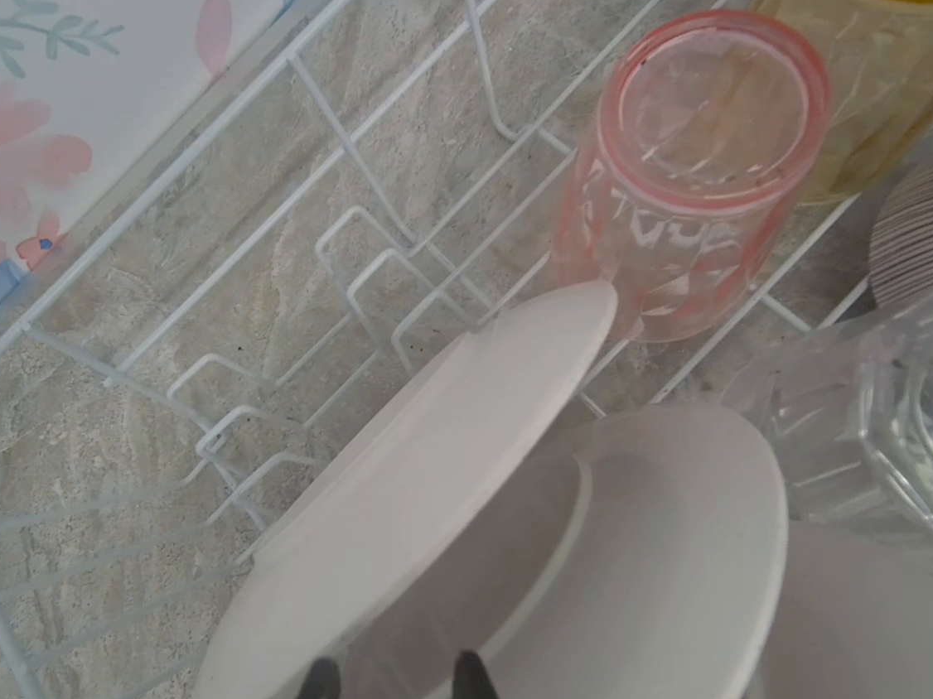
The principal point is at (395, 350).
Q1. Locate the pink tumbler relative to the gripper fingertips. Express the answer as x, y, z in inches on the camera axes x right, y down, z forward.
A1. (3.8, -4.5, 3.0)

